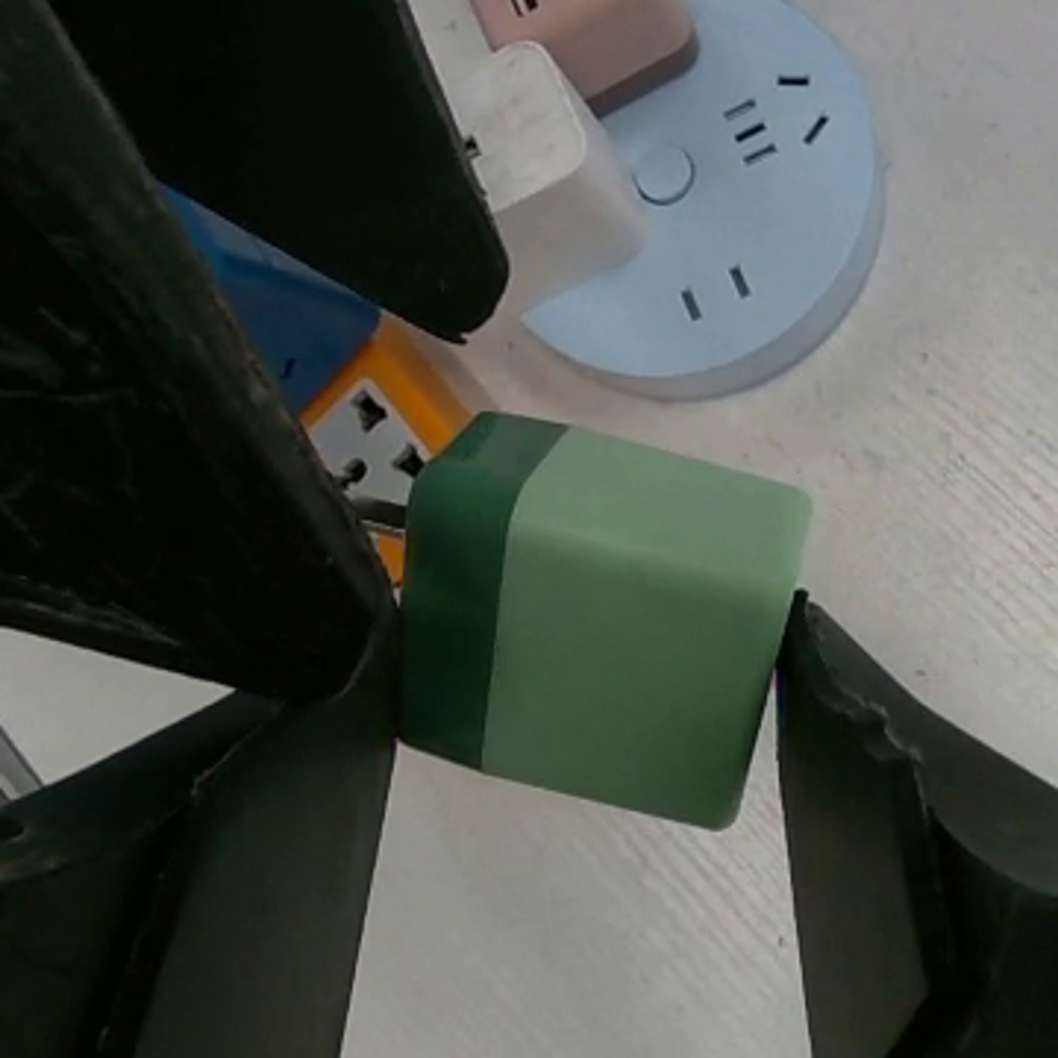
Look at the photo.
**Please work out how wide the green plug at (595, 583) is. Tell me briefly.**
To fit around the green plug at (595, 583), the fingers should spread 4.3 cm.

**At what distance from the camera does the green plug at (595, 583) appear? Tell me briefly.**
The green plug at (595, 583) has a depth from the camera of 12.8 cm.

